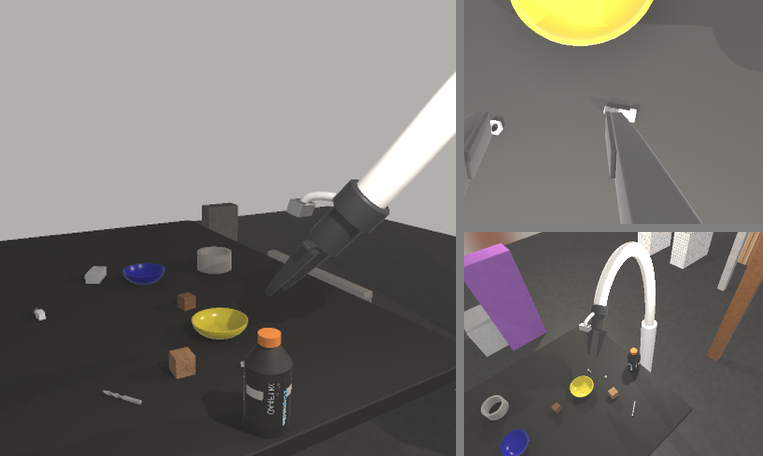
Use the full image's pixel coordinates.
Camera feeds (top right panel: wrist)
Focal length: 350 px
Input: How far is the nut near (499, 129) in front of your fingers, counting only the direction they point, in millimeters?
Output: Close to 103mm.
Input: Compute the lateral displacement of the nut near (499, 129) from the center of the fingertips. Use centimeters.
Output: Probably 4.6cm left.
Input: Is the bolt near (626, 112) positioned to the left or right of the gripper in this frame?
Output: Should be right.
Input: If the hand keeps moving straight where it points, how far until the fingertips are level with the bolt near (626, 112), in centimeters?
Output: 9.8cm in the pointing direction.
